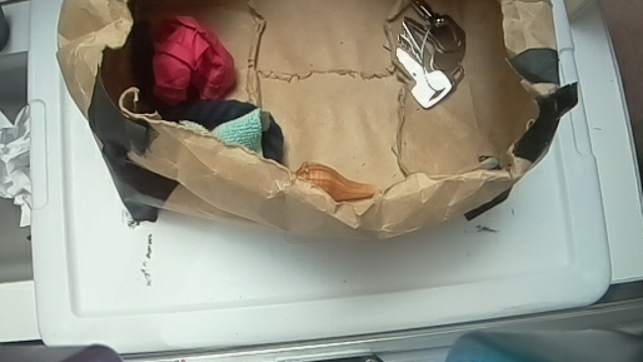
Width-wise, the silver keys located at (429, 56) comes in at 5.5 cm.
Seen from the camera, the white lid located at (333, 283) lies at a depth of 28.5 cm.
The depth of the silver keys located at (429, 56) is 29.5 cm.
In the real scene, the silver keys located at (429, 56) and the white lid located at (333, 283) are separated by 17.8 cm, point to point.
